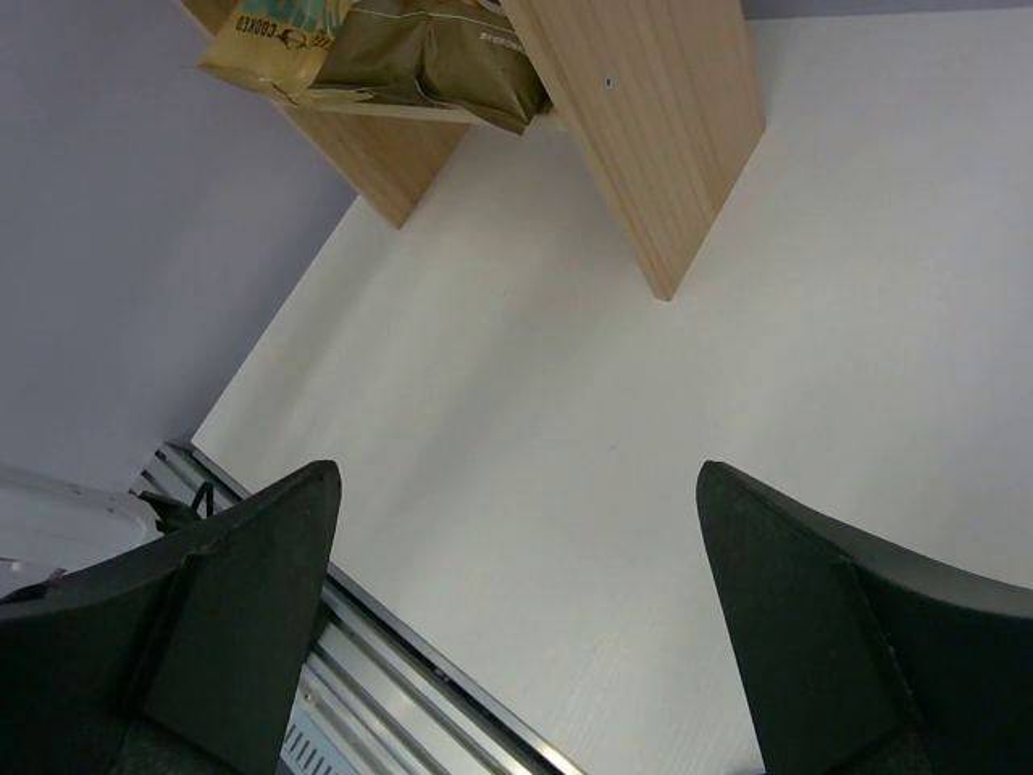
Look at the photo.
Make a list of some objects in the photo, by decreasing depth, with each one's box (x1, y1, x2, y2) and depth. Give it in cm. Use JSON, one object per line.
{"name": "brown snack bag", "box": [199, 0, 352, 103], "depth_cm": 51.7}
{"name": "wooden shelf", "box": [182, 0, 763, 300], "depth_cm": 44.9}
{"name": "brown snack bag", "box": [308, 0, 547, 134], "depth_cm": 39.0}

